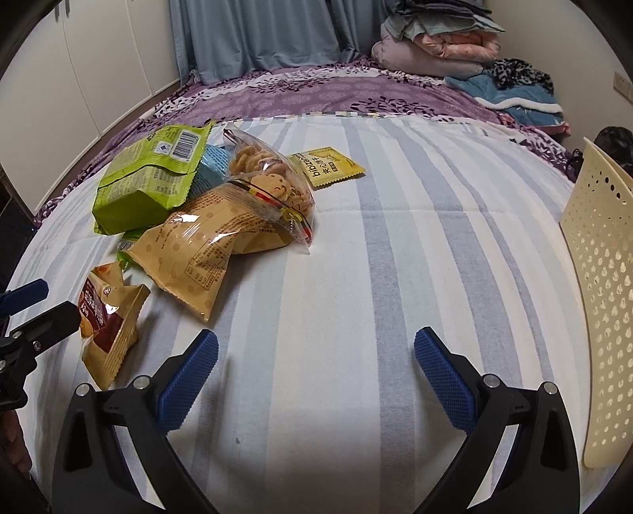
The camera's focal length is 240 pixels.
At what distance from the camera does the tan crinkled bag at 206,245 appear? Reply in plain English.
It's 13.7 centimetres away.
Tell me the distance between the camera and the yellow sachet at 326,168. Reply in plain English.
22.3 centimetres from the camera.
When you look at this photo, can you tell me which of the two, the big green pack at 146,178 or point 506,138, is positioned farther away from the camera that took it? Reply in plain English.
Point 506,138 is further away.
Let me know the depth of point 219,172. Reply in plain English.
20.6 centimetres, roughly.
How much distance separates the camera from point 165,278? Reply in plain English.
Roughly 13.3 centimetres.
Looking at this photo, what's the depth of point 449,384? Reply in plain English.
The camera is 7.2 centimetres from point 449,384.
